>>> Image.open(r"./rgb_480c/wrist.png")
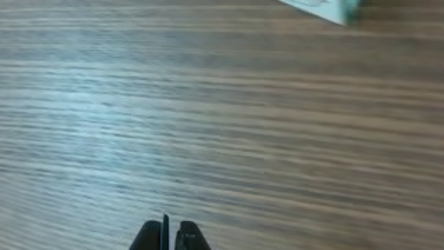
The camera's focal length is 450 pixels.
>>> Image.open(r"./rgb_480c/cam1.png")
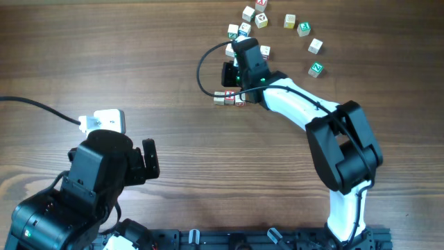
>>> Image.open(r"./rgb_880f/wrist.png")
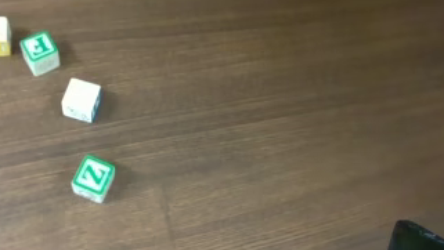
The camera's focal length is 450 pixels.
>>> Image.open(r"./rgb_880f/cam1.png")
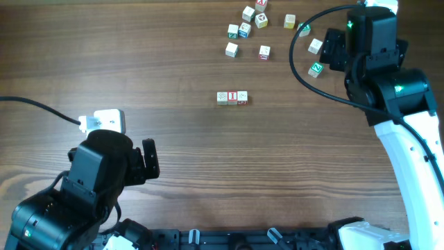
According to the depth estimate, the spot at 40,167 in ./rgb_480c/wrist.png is 18.1cm from the camera.
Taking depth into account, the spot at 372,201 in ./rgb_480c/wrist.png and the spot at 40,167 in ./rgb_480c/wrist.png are 12.5cm apart.
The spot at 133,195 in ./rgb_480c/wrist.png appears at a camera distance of 16.8cm.
